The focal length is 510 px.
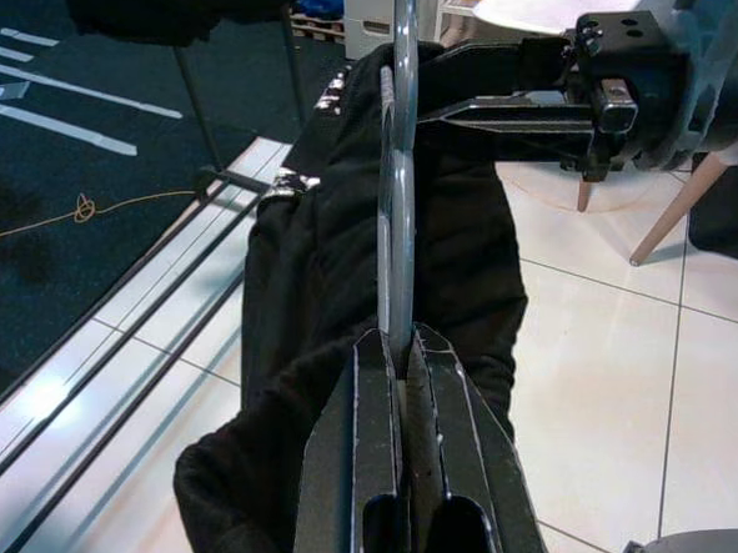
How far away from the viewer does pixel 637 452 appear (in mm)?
903

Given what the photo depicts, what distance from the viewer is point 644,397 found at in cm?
96.7

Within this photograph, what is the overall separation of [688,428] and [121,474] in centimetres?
100.9

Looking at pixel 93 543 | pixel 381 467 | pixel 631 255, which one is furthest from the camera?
pixel 631 255

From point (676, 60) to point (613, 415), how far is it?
91.6 centimetres

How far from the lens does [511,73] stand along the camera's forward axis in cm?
19.6

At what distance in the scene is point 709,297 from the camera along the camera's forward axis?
111.7 centimetres

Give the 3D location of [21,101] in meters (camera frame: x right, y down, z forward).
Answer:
(-1.030, -0.519, 1.481)

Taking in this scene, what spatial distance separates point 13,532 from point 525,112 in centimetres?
98.4

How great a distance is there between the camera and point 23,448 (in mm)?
858

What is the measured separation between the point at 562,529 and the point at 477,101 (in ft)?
2.82

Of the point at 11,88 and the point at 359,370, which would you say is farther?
the point at 11,88

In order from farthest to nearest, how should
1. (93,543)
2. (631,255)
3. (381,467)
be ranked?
1. (631,255)
2. (93,543)
3. (381,467)

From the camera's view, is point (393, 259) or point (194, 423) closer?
point (393, 259)

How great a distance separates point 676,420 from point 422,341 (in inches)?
41.14

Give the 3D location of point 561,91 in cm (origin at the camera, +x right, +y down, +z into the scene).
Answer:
(7.5, -7.2, 19.7)

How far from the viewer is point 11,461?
84.3cm

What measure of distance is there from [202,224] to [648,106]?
1.13 m

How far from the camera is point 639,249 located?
1.16 m

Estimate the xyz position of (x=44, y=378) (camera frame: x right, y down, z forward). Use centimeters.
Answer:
(-60.9, 19.2, 93.9)

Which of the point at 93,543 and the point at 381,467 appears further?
the point at 93,543

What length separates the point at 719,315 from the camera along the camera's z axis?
3.559ft

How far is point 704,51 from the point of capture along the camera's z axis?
0.531 feet
